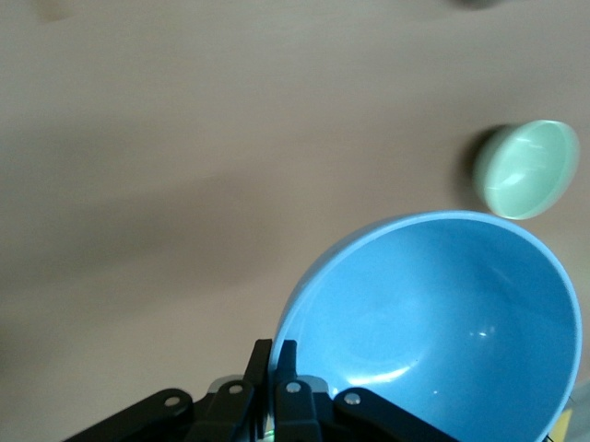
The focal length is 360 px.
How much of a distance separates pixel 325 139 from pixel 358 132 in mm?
42

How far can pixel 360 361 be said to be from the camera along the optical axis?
18.0cm

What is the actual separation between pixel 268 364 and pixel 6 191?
1.164 ft

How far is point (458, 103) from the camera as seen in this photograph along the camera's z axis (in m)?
0.455

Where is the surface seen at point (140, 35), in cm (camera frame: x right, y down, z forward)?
(-14.6, -17.7, 32.9)

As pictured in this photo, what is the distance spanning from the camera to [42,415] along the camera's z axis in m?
0.466

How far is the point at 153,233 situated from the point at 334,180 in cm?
22.5

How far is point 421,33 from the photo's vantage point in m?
0.404

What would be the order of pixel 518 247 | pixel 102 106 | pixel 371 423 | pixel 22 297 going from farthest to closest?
1. pixel 22 297
2. pixel 102 106
3. pixel 518 247
4. pixel 371 423

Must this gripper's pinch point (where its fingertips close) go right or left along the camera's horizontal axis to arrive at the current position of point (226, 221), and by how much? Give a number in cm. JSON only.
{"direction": "left", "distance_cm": 7.6}

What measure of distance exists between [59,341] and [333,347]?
40.7cm

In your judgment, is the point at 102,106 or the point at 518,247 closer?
the point at 518,247

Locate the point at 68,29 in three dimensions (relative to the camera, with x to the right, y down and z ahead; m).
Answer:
(-0.202, -0.173, 0.313)

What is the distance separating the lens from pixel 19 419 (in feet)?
1.503

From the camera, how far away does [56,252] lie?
0.387 meters

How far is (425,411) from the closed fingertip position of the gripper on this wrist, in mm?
81

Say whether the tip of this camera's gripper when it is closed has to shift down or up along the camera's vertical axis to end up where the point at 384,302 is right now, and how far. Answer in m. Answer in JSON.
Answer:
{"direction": "up", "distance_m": 0.024}

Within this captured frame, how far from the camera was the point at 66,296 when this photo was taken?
0.410 metres

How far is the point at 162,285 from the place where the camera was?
0.440 meters

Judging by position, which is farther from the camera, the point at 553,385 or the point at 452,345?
the point at 452,345

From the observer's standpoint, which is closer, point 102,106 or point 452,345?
point 452,345

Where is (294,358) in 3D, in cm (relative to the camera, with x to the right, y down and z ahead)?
(-0.1, 5.4, 14.4)

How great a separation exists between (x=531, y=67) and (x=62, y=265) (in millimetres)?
625

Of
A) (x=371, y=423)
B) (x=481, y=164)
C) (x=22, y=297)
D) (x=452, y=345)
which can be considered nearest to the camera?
(x=371, y=423)

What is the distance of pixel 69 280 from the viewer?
1.324 ft

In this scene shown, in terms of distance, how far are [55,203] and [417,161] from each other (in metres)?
0.426

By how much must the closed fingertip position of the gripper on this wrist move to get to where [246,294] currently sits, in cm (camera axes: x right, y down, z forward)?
(-5.9, 3.1, 31.6)
